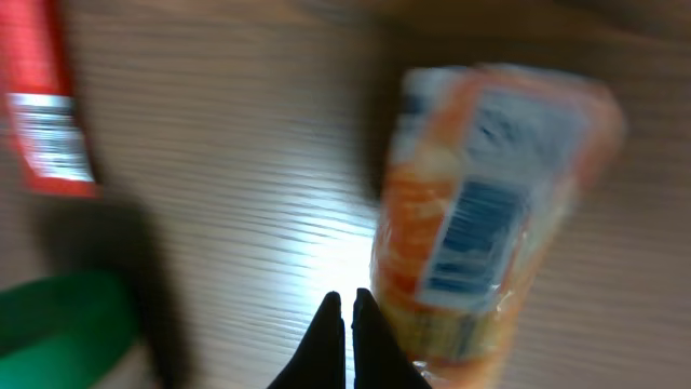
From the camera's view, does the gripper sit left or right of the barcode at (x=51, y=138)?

Right

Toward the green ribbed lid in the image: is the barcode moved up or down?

Down

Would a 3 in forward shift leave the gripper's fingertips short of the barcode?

No

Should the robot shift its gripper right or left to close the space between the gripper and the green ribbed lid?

Left

